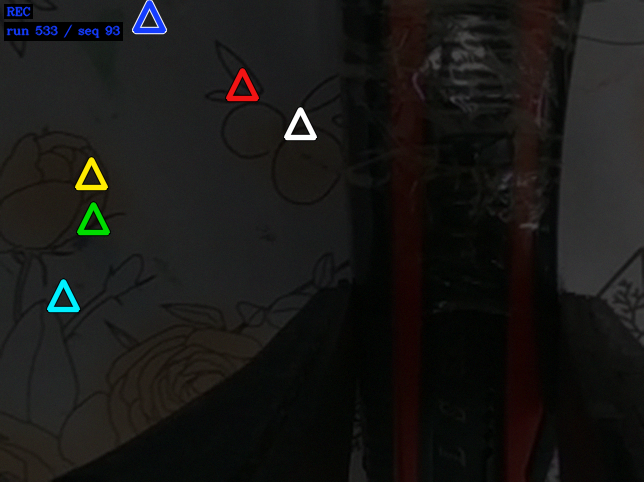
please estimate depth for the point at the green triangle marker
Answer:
5.9 inches.
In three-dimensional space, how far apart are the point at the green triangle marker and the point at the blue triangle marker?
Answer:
1.3 inches.
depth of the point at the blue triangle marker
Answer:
5.7 inches.
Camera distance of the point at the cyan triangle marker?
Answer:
6.0 inches.
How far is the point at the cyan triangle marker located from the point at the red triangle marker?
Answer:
1.7 inches.
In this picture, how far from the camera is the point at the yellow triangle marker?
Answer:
5.9 inches.
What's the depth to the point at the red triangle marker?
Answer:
5.8 inches.
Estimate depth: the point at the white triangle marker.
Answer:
5.9 inches.
